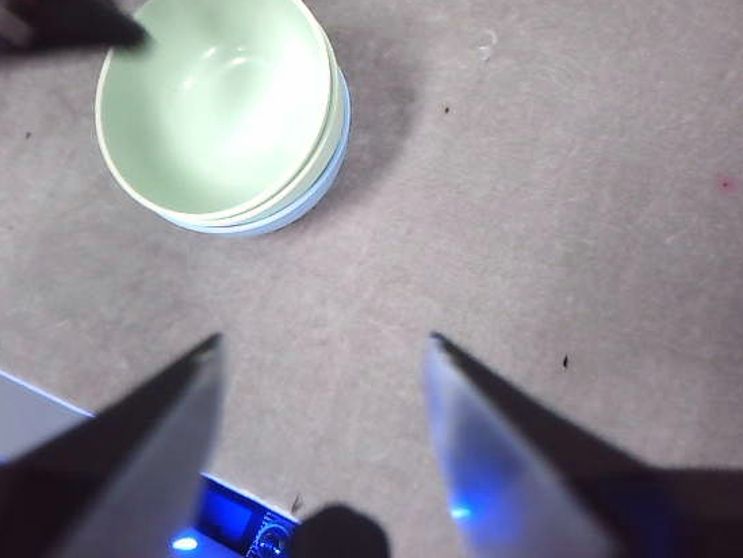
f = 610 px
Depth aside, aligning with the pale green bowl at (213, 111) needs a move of 7.2 centimetres left and 0.3 centimetres up.
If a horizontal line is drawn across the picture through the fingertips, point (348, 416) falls below it.
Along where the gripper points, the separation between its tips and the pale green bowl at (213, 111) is 27.3 centimetres.
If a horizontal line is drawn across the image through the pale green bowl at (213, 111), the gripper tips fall below it.
